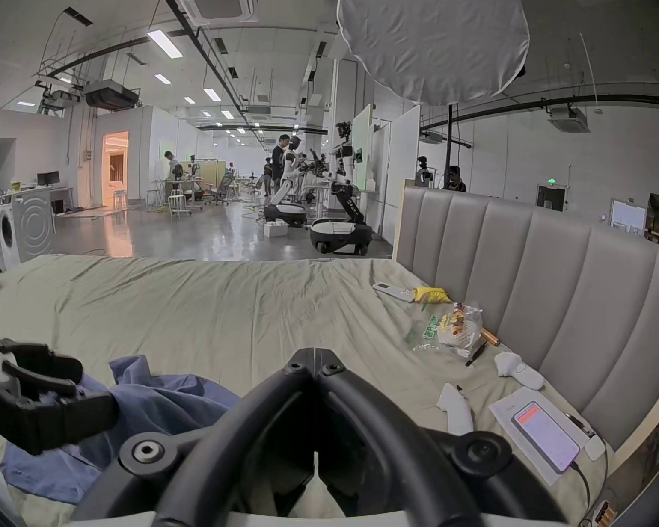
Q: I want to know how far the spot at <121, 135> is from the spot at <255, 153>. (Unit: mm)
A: ~4286 millimetres
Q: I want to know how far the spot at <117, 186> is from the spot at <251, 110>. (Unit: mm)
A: ~4754 millimetres
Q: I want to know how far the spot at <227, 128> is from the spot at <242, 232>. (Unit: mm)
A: ~4562 millimetres
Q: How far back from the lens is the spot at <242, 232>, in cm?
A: ~358.9 centimetres
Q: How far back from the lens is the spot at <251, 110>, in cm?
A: ~625.6 centimetres
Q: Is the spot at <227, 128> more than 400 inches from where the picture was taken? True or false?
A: false
